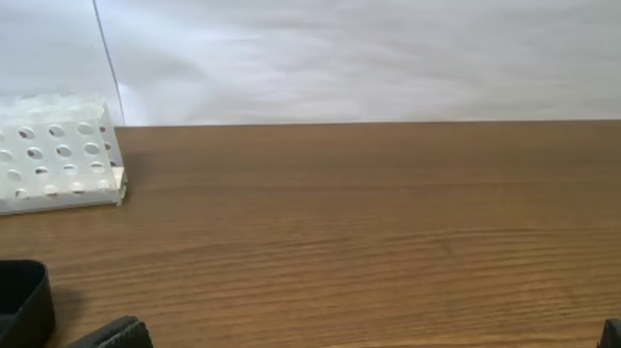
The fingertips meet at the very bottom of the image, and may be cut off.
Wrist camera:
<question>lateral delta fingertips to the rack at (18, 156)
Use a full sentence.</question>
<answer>Centering the tool tip on the rack at (18, 156) calls for a sideways translation of 32.6 cm to the left.</answer>
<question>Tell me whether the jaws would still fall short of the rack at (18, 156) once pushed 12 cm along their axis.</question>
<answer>yes</answer>
